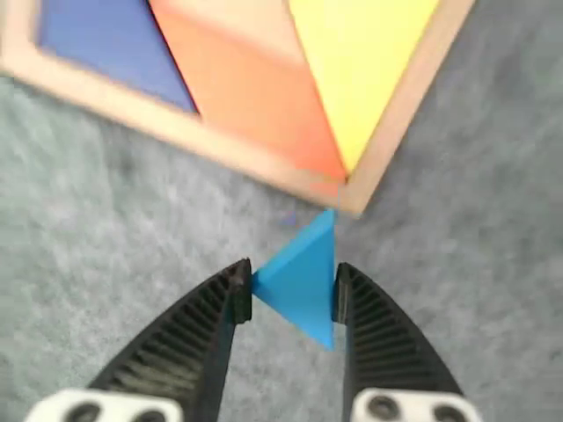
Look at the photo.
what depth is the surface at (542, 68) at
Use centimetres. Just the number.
12.5

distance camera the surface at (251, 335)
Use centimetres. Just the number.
16.1

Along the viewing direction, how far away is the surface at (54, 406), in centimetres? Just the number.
7.0

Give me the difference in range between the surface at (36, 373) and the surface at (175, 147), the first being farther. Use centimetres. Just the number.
3.5

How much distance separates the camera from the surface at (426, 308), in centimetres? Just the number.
15.4

